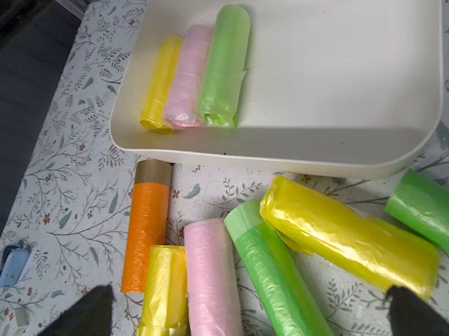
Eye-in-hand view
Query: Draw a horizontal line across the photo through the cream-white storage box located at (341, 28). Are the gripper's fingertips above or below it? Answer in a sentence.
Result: The gripper's fingertips appear below the cream-white storage box located at (341, 28) in the photo.
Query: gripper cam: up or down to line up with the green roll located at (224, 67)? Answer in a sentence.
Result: To line up on the green roll located at (224, 67), the camera view shows the gripper should go up.
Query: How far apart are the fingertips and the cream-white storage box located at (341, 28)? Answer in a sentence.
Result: The separation between the fingertips and the cream-white storage box measures 0.326 m.
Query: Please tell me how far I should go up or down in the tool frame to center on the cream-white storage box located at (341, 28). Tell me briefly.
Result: Go 0.053 m up.
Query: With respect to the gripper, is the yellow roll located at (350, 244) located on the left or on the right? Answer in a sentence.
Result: The yellow roll located at (350, 244) lies to the gripper's right.
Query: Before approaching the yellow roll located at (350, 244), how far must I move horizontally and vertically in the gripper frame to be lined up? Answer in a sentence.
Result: It's 0.077 m right and 0.082 m down in the gripper's frame.
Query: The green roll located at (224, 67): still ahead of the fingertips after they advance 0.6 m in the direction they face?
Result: no
